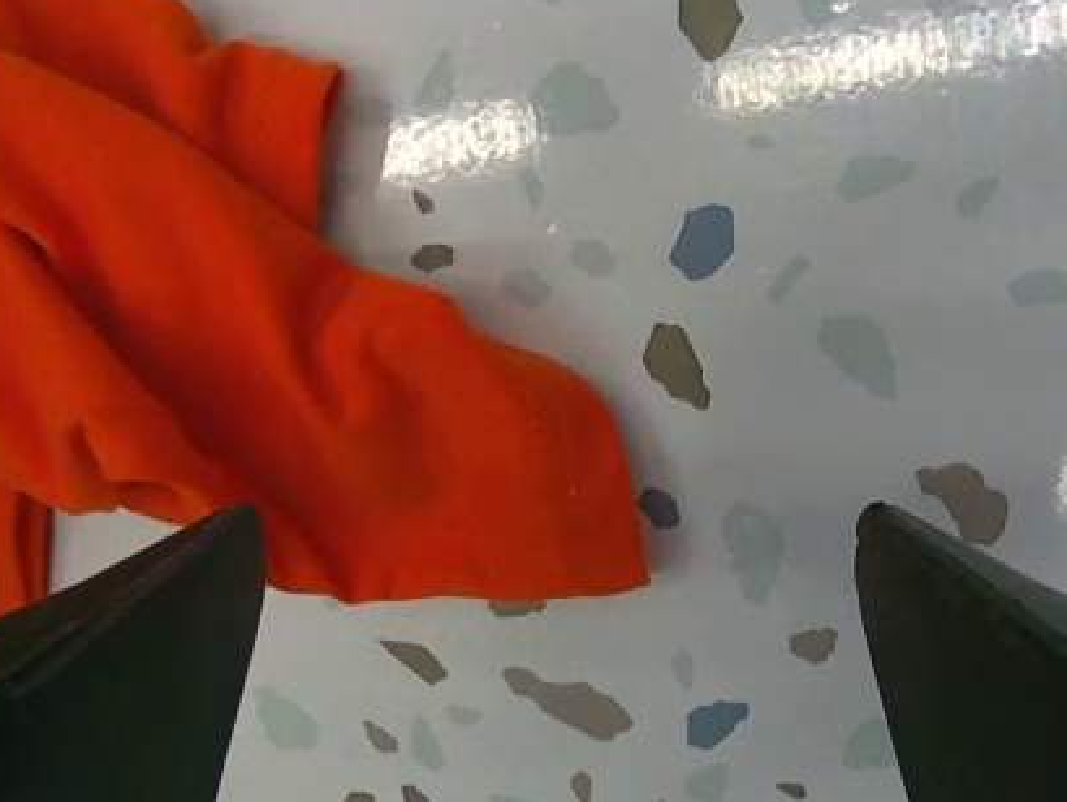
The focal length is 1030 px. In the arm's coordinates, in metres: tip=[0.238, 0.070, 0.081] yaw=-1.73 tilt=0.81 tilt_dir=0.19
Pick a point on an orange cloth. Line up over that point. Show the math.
Orange cloth: at (22, 266)
Going straight down, the gripper lands at: (676, 451)
Error right in the picture ≈ -0.128 m
Error up in the picture ≈ 0.039 m
Picture right, in the arm's axes = (cos(yaw), sin(yaw)) = (cos(-1.73), sin(-1.73)) = (-0.159, -0.987)
Picture up, in the arm's axes = (-sin(yaw), cos(yaw)) = (0.987, -0.159)
Move = error right × picture right + error up × picture up = -0.128 × (-0.159, -0.987) + 0.039 × (0.987, -0.159) = (0.059, 0.120) m
Goal = tip + move = (0.238, 0.070) + (0.059, 0.120) = (0.297, 0.190) m
Distance to move = √(0.059² + 0.120²) = 0.134 m
Lined up to begin with (within 0.02 m)? 0.134 ≥ 0.02, so no
